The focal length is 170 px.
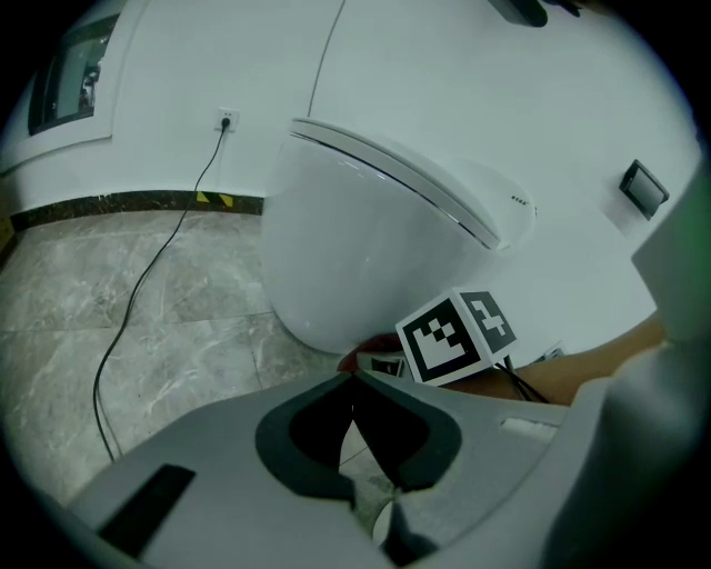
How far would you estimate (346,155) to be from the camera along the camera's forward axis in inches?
4.95

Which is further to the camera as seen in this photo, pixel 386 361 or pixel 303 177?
pixel 386 361

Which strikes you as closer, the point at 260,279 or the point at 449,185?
the point at 449,185

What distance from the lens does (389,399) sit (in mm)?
70

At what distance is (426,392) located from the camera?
2.88 inches

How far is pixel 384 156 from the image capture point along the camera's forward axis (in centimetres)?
11.9

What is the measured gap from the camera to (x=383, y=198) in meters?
0.136

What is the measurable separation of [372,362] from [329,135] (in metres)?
0.257

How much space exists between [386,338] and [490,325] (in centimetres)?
17.0

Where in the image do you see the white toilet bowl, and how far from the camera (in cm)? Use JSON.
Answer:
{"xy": [378, 245], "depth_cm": 16.4}

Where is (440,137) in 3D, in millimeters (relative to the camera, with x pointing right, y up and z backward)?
(478, 822, -692)

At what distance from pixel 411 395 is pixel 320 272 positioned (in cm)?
16.3

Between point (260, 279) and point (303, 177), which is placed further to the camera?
point (260, 279)

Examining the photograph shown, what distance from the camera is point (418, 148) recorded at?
79.5 centimetres

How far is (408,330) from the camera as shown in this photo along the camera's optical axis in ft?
0.480

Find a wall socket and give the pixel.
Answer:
[228, 113]

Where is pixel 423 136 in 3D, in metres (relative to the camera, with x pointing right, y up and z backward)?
(0.407, 0.875, -0.752)

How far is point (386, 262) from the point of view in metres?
0.176

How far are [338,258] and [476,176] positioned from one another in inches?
20.64
